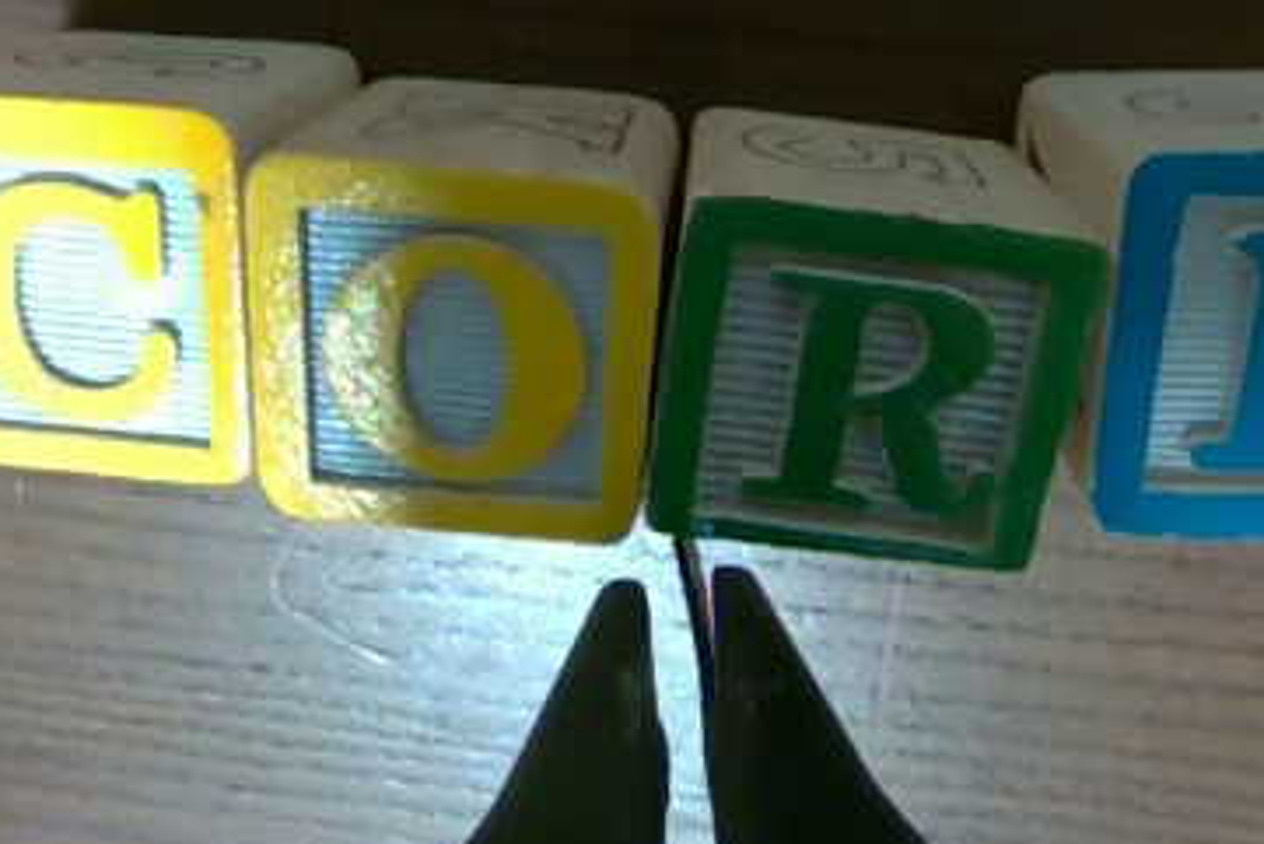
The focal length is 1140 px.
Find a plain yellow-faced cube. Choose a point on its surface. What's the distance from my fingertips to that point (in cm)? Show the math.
Where the fingertips would meet: pixel (644, 678), depth: about 9.5 cm
Plain yellow-faced cube: pixel (460, 208), depth: about 8.1 cm
Forward = object depth - fingertip depth = 8.1 - 9.5 = -1.4 cm
Right of the fingertips: about -1.3 cm
Down from the fingertips: about -3.9 cm
Straight-line distance = sqrt(forward^2 + right^2 + down^2) = sqrt((-1.4)^2 + (-1.3)^2 + (-3.9)^2) = 4.3 cm
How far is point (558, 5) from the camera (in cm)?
10.6
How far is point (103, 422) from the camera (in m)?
0.088
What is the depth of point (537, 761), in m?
0.066
